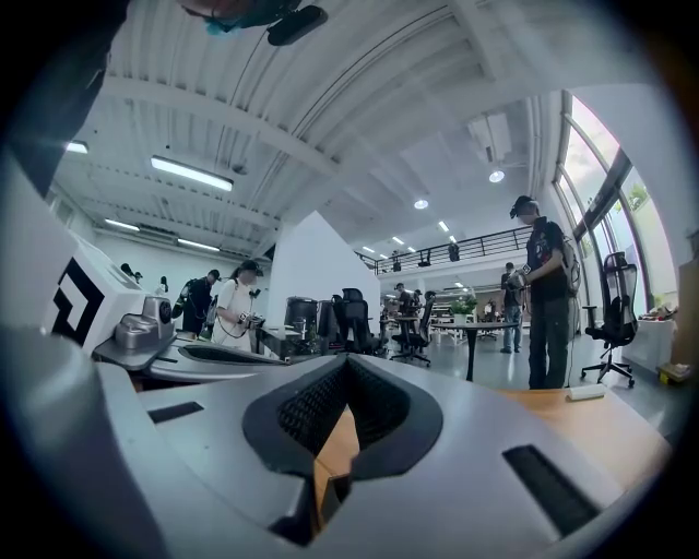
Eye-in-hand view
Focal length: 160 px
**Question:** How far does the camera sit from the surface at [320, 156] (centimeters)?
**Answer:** 159.4 cm

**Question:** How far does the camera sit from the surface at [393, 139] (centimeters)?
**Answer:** 121.6 cm

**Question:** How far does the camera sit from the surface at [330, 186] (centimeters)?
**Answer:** 186.7 cm

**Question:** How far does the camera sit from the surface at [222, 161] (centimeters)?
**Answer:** 154.7 cm

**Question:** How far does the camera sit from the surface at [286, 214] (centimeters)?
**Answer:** 272.7 cm

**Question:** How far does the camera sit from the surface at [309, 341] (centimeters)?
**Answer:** 139.1 cm

